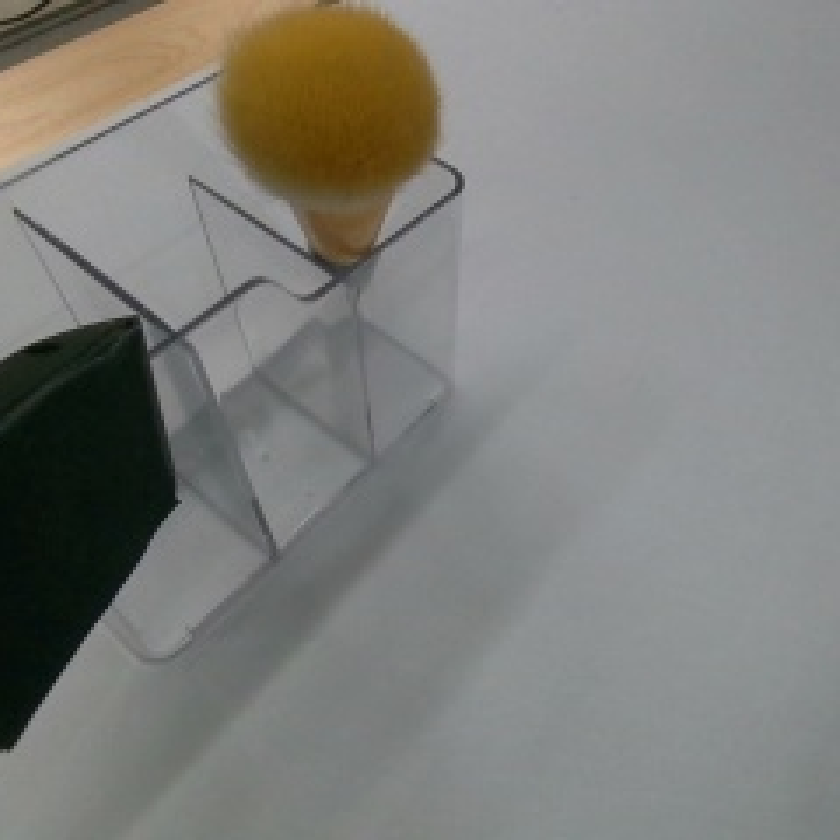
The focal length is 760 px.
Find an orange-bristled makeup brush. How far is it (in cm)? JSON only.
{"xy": [330, 96], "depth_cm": 10.1}
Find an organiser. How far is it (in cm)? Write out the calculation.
Location: (127, 229)
Endpoints: (44, 162), (352, 482)
Size in pixels = √((352 - 44)² + (482 - 162)²) = 444 px
Physical size ≈ 11.6 cm
Distance = focal length × physical size / size in pixels = 760 × 11.6 / 444 = 19.9 cm
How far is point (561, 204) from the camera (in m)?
0.321
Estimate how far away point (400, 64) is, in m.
0.107
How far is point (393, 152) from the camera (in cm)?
10.8
